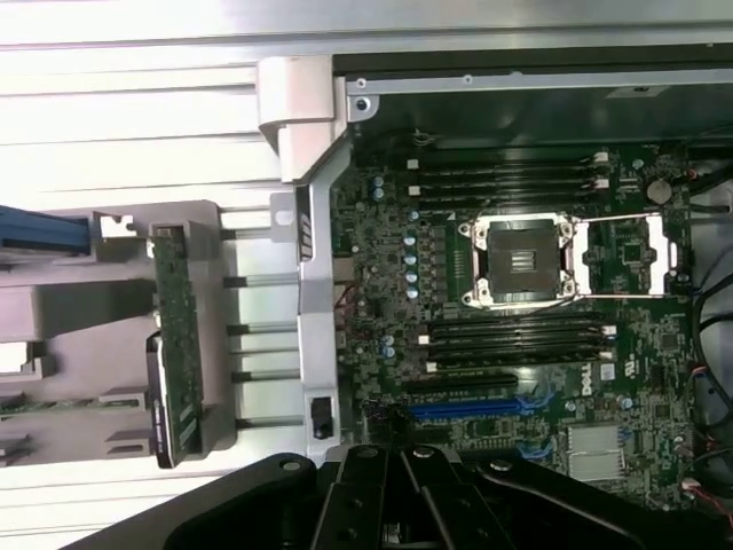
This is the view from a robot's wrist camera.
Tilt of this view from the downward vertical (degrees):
1
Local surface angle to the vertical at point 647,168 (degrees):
88
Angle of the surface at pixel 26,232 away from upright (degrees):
2
